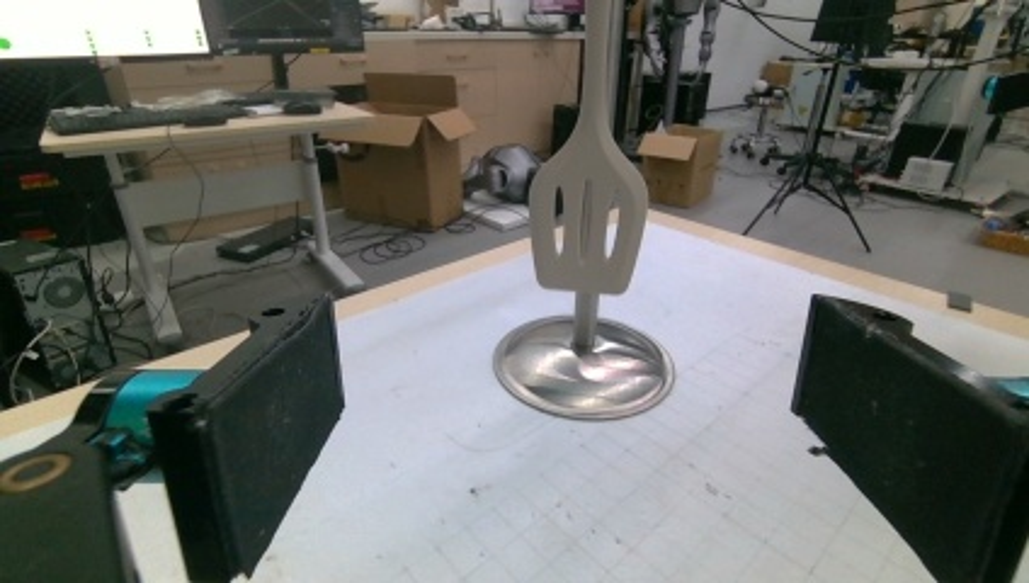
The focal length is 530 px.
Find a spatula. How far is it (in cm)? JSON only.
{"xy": [588, 176], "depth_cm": 36.4}
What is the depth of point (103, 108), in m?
1.540
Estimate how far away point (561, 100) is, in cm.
353.6
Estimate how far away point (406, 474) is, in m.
0.331
